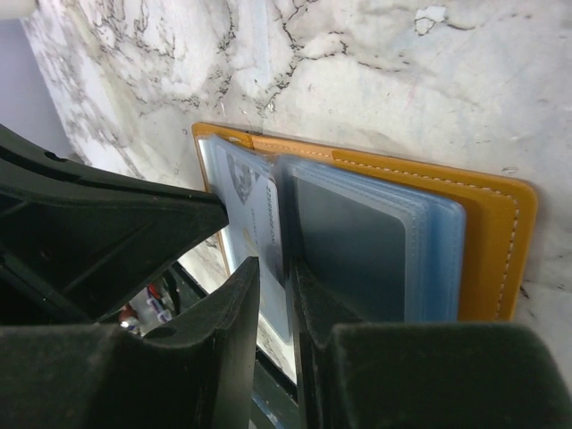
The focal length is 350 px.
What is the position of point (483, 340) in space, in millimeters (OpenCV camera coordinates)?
(18, 12, 32)

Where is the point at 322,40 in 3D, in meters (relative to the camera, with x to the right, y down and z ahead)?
(0.010, -0.052, 0.103)

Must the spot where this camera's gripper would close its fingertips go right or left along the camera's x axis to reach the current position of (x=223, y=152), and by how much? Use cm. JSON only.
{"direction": "left", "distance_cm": 2.3}

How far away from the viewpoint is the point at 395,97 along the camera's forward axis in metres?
0.09

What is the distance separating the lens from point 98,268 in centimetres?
15.8

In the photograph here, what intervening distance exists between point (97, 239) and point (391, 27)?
142mm

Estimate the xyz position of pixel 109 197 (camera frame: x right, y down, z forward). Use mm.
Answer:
(-77, -8, 150)

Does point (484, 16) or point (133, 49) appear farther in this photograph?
point (133, 49)

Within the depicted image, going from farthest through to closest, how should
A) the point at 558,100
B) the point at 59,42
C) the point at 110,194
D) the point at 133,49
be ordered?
the point at 59,42 > the point at 133,49 > the point at 110,194 > the point at 558,100

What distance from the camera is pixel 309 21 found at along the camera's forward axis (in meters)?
0.10

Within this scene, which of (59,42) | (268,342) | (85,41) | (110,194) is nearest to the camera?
(110,194)

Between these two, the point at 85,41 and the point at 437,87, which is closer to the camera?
the point at 437,87

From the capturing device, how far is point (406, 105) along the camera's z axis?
3.60 inches

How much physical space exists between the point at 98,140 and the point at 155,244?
0.28 meters

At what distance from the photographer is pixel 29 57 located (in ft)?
1.68

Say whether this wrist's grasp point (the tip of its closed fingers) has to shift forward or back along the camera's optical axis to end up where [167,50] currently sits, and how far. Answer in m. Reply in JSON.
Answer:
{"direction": "forward", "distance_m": 0.030}

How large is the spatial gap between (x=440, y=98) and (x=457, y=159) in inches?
0.61

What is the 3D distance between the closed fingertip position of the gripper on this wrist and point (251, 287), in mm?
35

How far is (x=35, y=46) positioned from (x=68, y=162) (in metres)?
0.41

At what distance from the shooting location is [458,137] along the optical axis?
84 millimetres

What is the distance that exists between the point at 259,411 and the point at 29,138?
54.9 centimetres

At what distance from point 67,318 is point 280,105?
131 mm

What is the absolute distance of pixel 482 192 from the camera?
8.3 centimetres

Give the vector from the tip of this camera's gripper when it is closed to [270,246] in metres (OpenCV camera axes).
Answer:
(-0.002, -0.007, 0.000)

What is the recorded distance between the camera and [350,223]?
11.2 cm

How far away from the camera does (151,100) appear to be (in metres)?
0.22

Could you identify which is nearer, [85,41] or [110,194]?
[110,194]
